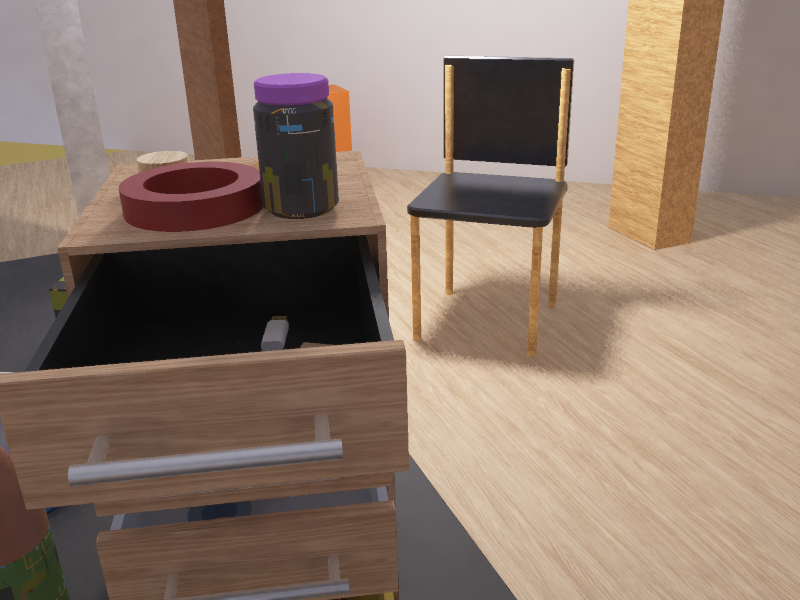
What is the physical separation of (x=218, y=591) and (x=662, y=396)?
6.131 feet

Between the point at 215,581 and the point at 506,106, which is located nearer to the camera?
the point at 215,581

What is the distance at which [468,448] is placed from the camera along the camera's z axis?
2054mm

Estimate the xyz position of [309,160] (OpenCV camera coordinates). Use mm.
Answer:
(-68, -106, 598)

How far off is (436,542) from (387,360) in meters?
0.451

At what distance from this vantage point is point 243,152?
4.780m

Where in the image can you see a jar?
[296,145]

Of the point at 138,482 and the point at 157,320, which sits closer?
the point at 138,482

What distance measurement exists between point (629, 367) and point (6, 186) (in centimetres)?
358.6

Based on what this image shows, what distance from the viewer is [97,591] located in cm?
78.3

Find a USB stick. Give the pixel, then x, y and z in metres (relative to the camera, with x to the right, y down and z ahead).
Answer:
(275,334), at (-0.098, 0.027, 0.620)

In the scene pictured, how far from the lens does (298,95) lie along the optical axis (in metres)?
0.578

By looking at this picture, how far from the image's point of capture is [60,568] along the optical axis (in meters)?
0.669

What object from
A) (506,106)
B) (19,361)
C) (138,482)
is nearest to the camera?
(138,482)

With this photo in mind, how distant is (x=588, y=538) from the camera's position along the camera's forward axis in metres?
1.741

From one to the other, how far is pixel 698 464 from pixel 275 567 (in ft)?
5.278

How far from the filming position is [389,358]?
17.44 inches

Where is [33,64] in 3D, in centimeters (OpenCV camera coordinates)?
(-233.3, -149.9, 503.2)

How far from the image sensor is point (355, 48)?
14.042 feet
